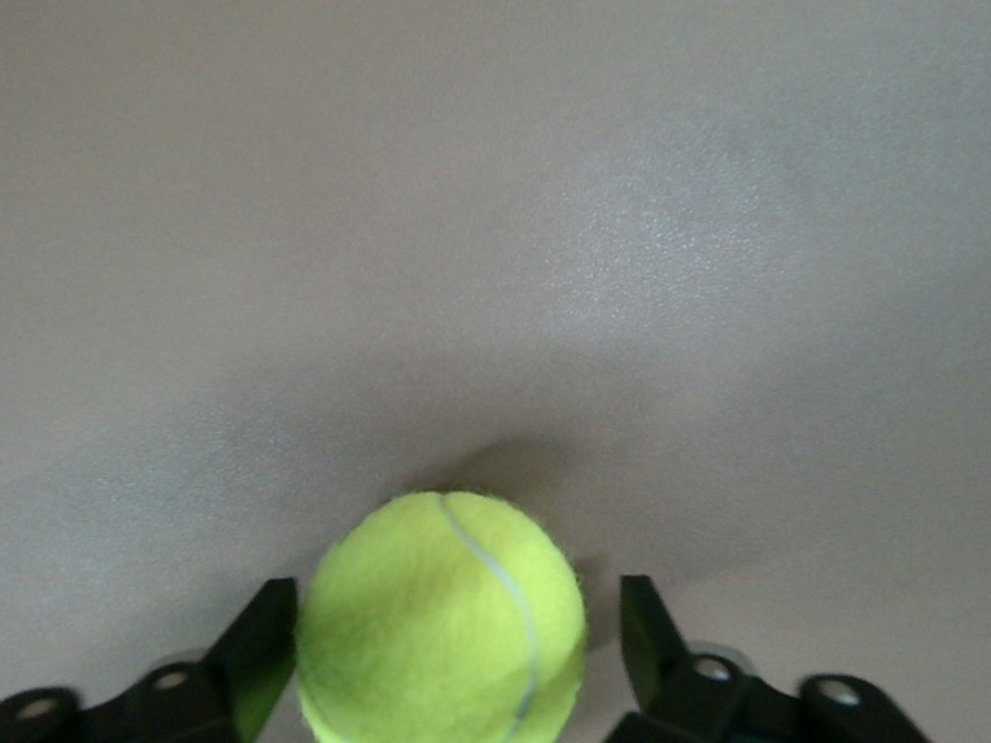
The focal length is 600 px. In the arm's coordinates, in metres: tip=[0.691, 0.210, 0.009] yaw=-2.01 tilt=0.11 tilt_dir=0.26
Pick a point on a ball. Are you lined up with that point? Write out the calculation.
Ball: at (442, 618)
Going straight down, the gripper lands at: (459, 592)
Error right in the picture ≈ 0.002 m
Error up in the picture ≈ 0.012 m (as if seen from straight overhead; perspective puts the point's pixel below the landing spot)
Picture right, in the arm's axes = (cos(yaw), sin(yaw)) = (cos(-2.01), sin(-2.01)) = (-0.425, -0.905)
Picture up, in the arm's axes = (-sin(yaw), cos(yaw)) = (0.905, -0.425)
Move = error right × picture right + error up × picture up = 0.002 × (-0.425, -0.905) + 0.012 × (0.905, -0.425) = (0.010, -0.007) m
Target = tip + move = (0.691, 0.210) + (0.010, -0.007) = (0.701, 0.203) m
Distance to move = √(0.010² + (-0.007)²) = 0.012 m
Lined up (within 0.02 m)? 0.012 < 0.02, so yes
